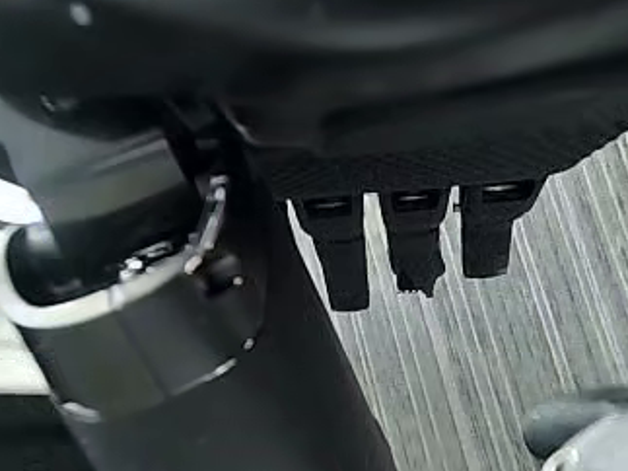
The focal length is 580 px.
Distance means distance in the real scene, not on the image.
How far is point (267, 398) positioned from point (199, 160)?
30 mm

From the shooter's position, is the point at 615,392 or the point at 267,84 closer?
the point at 267,84

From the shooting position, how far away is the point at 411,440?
24.86 inches

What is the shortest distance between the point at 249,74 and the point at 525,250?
621 mm

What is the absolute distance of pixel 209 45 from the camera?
5.5cm

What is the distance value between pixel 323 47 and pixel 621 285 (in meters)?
0.615

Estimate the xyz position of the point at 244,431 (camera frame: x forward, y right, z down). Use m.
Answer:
(0.073, -0.009, 0.025)

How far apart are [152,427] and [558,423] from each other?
574 mm

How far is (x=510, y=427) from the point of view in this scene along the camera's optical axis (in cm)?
59.1

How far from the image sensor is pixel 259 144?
0.070 meters

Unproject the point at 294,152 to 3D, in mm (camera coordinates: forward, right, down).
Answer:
(75, -2, -10)

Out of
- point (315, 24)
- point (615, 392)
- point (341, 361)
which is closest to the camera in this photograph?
point (315, 24)

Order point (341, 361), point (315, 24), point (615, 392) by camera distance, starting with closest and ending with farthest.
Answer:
point (315, 24), point (341, 361), point (615, 392)

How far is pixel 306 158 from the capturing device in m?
0.076

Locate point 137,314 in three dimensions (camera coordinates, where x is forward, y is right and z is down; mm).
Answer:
(64, -19, 9)

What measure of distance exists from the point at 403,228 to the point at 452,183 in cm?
4.6

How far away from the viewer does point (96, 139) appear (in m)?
0.065

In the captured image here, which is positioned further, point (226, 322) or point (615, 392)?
point (615, 392)

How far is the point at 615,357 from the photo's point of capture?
567 millimetres

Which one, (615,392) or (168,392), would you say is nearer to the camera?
(168,392)

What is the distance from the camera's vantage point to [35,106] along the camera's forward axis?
0.062 meters

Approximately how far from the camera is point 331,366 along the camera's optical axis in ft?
0.271
